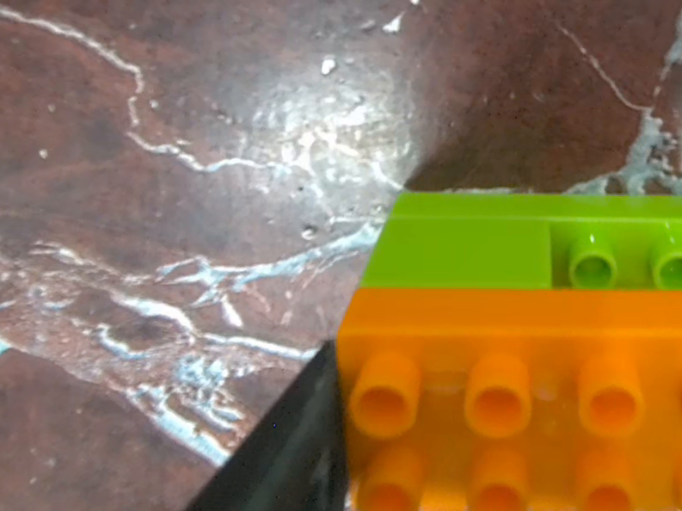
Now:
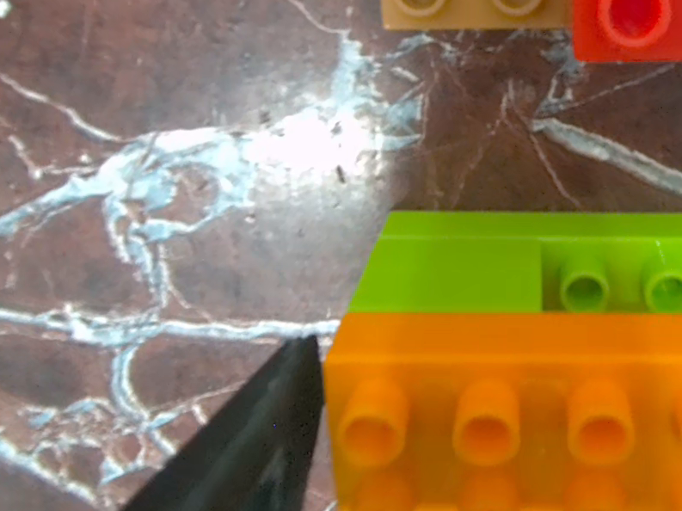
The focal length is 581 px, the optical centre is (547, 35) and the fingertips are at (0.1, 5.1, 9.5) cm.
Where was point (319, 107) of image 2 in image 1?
[611, 176]
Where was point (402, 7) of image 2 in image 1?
out of view
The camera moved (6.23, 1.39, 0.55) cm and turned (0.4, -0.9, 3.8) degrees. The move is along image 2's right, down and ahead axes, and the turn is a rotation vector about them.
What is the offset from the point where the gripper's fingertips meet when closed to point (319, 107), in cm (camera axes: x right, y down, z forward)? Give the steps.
In image 1: (611, 176)
Lens distortion: small
With the camera's turn undone = (611, 176) rotated by (-0.4, 0.9, -3.8) degrees = (630, 176)
Disparity in x = 630 - 319 = 311 px
Pixels from centre = 630 - 547 = 83 px
Depth = (focal length × move right - pixels from centre × move ahead) / disparity = (581 × 6.23 - 83 × 0.55) / 311 = (3619.63 - 45.65) / 311 = 3573.98 / 311 = 11.5 cm
Right of the camera = (x - centre x) × depth / focal length = (319 - 547) × 11.5 / 581 = -4.5 cm
Down from the camera = (y - centre y) × depth / focal length = (107 - 35) × 11.5 / 581 = 1.4 cm
Offset = (right, down, depth) - fingertips = (-4.5, 1.4, 11.5) - (0.1, 5.1, 9.5) = (-4.6, -3.7, 2.0) cm
Would closing now pinch that exact spot? no
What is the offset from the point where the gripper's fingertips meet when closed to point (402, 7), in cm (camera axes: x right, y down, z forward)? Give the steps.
In image 1: out of view, so can't triangulate
Estimated depth ≈ 9.6 cm
Right of the camera = (x - centre x) × depth / focal length = (402 - 547) × 9.6 / 581 = -2.4 cm
Down from the camera = (y - centre y) × depth / focal length = (7 - 35) × 9.6 / 581 = -0.5 cm
Offset = (right, down, depth) - fingertips = (-2.4, -0.5, 9.6) - (0.1, 5.1, 9.5) = (-2.5, -5.6, 0.1) cm
Would closing now pinch that exact spot? no
